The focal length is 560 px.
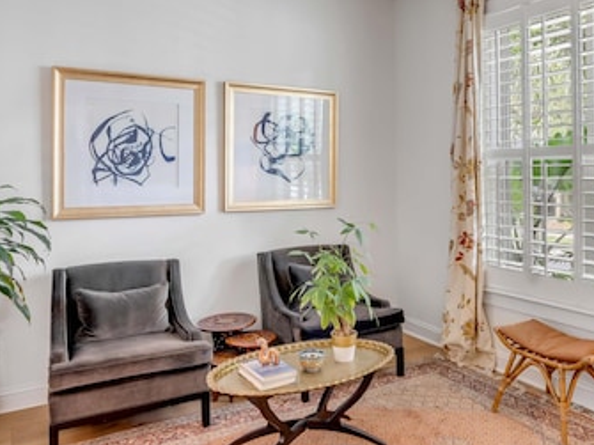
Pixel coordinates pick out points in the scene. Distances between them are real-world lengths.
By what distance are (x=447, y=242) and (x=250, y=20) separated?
7.34 ft

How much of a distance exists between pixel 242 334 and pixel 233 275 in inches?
18.4

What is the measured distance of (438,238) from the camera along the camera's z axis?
4318 millimetres

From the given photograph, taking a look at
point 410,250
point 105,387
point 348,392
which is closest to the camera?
point 105,387

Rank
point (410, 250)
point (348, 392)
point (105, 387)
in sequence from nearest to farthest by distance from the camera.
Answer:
point (105, 387) < point (348, 392) < point (410, 250)

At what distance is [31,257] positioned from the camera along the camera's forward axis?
3.54 meters

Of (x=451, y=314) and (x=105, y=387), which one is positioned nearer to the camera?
(x=105, y=387)

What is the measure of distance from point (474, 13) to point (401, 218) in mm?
1812

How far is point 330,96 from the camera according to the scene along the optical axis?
4394 mm

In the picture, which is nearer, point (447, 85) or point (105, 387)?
point (105, 387)

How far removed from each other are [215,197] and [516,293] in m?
2.17

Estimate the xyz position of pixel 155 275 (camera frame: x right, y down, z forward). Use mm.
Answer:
(-866, 315, 3675)

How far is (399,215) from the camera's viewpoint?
4748mm

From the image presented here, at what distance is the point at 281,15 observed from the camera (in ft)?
13.7

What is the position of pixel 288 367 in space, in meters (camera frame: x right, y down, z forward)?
(-0.03, 0.64, 2.61)

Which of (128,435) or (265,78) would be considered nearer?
(128,435)

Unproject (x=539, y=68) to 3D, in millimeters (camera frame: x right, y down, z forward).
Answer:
(1541, -976, 3299)

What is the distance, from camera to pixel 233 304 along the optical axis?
13.6 ft

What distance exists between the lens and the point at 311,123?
434 cm

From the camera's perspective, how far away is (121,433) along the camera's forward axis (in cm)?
316

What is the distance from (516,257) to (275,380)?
6.35 feet

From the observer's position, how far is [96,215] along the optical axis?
366 cm

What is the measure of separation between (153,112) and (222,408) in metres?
1.90
